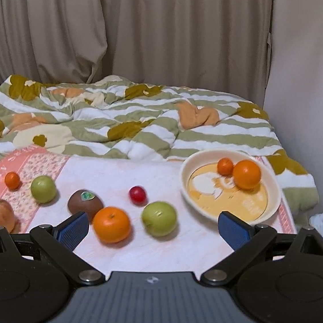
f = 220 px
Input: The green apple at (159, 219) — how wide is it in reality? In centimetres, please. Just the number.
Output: 5.2
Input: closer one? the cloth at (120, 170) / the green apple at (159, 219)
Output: green apple
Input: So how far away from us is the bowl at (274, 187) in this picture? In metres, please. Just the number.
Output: 0.363
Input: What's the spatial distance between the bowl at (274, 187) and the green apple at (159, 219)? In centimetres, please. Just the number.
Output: 23.7
